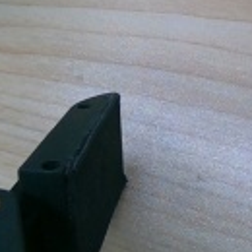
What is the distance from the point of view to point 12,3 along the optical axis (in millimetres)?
187

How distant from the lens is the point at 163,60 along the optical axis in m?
0.160

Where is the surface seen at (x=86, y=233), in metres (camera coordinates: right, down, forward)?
(-0.007, 0.020, 0.081)

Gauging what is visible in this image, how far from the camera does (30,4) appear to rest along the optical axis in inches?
7.25

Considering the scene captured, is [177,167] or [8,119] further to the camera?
[8,119]

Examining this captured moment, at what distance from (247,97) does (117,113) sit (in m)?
0.062

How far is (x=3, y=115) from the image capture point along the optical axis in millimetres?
166

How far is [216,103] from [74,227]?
87 mm

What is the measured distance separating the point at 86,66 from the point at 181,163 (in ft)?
0.178

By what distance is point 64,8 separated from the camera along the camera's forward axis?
0.179 m

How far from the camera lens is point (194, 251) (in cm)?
13.2

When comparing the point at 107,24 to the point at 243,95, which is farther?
the point at 107,24

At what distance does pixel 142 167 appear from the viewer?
14.6 centimetres

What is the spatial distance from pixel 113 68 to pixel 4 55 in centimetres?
4.5

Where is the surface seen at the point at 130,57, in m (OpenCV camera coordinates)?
(0.002, -0.027, 0.163)

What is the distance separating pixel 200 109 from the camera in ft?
0.489

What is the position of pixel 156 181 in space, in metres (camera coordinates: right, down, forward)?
(0.011, 0.018, 0.143)

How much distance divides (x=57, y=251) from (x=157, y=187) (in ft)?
0.221

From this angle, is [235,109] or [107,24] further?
[107,24]

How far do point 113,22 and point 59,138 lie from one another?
9.8 cm

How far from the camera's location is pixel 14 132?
0.162 metres
